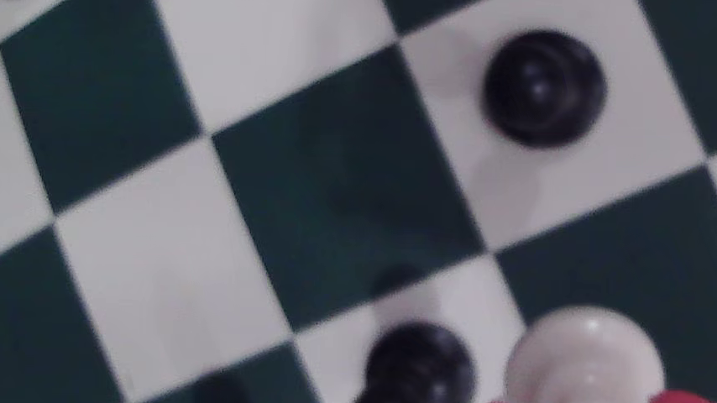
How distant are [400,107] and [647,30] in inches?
1.62

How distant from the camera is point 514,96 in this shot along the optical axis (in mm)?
133

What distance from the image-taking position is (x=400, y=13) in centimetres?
16.6

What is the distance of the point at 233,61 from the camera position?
17.5 centimetres

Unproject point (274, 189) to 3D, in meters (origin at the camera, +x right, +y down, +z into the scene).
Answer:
(-0.014, -0.002, 0.174)

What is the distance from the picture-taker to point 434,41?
0.165m

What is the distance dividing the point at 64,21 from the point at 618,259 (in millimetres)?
110

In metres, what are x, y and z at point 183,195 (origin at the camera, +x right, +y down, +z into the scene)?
(-0.031, -0.001, 0.179)

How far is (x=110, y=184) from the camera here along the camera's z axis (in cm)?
18.3

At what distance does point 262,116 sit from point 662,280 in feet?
0.233

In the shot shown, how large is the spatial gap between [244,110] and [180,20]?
21 mm

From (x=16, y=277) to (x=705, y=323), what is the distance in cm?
12.8

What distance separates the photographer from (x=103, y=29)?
0.596 ft

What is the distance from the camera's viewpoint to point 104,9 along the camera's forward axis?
0.182 m

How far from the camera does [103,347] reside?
18.6 cm

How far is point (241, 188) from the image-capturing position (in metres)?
0.176

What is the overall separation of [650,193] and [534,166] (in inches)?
0.73

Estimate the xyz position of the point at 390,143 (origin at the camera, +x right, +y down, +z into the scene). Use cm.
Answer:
(0.5, -0.9, 16.8)
